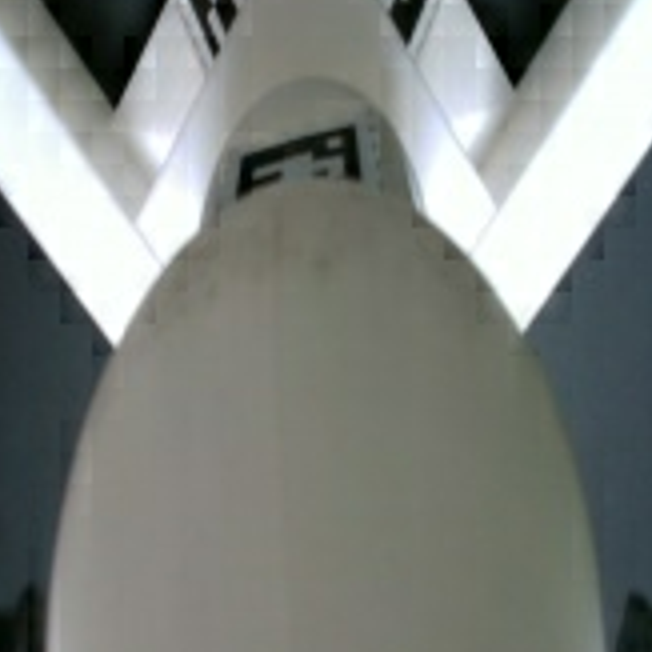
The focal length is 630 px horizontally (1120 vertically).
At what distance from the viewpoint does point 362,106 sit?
0.114 m

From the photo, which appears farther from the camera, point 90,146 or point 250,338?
point 90,146

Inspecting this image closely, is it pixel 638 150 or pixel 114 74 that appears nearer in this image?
pixel 638 150

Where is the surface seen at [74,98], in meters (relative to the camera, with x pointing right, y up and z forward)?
(-0.071, 0.036, 0.176)

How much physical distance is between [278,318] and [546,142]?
0.128m

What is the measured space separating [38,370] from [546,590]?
196mm

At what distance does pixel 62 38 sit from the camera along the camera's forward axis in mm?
184

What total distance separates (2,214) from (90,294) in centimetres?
4.9

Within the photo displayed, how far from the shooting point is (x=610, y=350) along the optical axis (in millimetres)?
217

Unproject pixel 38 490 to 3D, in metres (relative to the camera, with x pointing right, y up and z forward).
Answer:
(-0.104, -0.033, 0.224)

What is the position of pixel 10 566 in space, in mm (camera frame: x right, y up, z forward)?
(-118, -50, 231)

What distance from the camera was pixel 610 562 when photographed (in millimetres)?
236

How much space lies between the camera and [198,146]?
0.437 ft

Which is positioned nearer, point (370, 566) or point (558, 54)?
point (370, 566)

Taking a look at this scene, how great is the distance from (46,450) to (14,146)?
0.078m

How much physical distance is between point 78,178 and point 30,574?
0.108 metres

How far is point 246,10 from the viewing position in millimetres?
127

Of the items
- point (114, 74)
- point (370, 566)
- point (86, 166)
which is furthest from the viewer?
point (114, 74)

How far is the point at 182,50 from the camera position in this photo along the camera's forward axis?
17.7 centimetres

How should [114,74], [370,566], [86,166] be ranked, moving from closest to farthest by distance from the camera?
1. [370,566]
2. [86,166]
3. [114,74]

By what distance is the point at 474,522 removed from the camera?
0.178ft

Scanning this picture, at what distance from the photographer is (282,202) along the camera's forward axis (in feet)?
0.206

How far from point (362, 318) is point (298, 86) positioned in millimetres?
70
